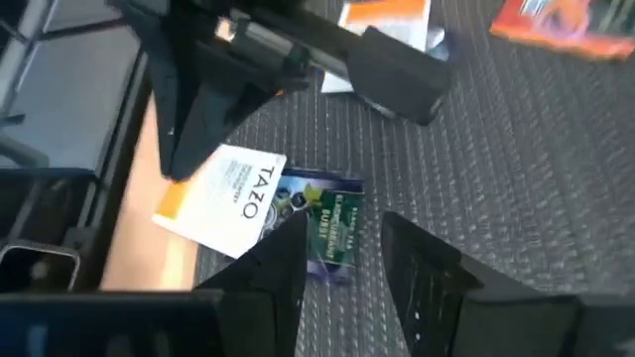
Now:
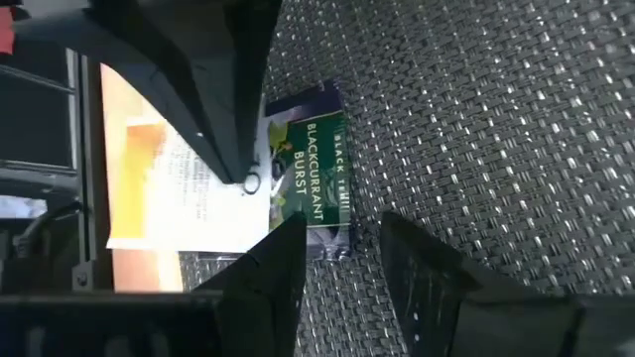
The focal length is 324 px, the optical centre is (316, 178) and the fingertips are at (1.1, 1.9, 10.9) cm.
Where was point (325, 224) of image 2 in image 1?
[332, 261]
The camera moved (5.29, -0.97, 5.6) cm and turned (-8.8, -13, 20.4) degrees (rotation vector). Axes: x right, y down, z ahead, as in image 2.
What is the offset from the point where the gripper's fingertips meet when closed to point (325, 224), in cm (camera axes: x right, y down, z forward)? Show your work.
Match in image 1: (332, 261)
Lens distortion: small
Without the rotation = (332, 261) rotated by (8.8, 13, -20.4) degrees = (425, 189)
Disparity in x = 425 - 325 = 100 px
Pixels from centre = 425 - 316 = 109 px
Depth = (focal length * move right - pixels from centre * move ahead) / disparity = (324 * 5.29 - 109 * 5.6) / 100 = (1713.96 - 610.4) / 100 = 1103.56 / 100 = 11.0 cm
Right of the camera = (x - centre x) * depth / focal length = (325 - 316) * 11.0 / 324 = 0.3 cm
Down from the camera = (y - centre y) * depth / focal length = (224 - 178) * 11.0 / 324 = 1.6 cm
Offset = (right, down, depth) - fingertips = (0.3, 1.6, 11.0) - (1.1, 1.9, 10.9) = (-0.8, -0.3, 0.1) cm
Would closing now pinch that exact spot? yes
